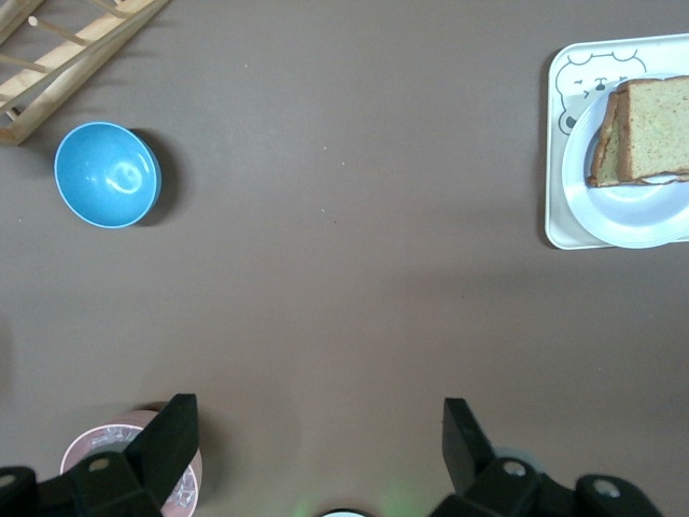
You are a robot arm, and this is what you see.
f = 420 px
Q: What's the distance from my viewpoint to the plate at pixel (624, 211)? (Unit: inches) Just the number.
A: 22.7
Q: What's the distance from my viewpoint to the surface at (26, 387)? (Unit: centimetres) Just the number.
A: 66.1
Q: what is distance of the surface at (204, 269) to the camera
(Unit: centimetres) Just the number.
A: 61.2
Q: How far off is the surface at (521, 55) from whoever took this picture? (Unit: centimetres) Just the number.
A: 54.0
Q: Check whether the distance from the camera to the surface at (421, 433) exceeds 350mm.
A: Yes
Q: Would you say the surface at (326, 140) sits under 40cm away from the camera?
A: No
